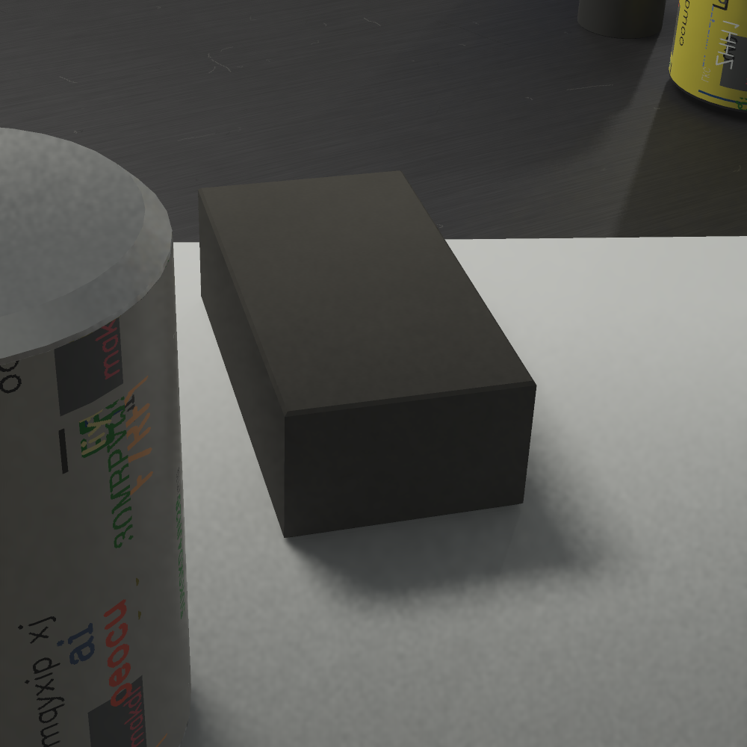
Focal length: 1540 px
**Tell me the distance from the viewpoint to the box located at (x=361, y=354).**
13.6 inches

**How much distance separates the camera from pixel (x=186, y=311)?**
16.7 inches

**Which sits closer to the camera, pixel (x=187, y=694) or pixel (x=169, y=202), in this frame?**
pixel (x=187, y=694)

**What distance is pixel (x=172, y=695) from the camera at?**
10.9 inches

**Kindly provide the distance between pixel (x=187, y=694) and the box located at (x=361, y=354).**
3.6 inches

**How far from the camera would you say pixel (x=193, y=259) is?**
17.7 inches

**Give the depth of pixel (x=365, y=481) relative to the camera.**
13.5 inches

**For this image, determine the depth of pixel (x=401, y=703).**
12.0 inches

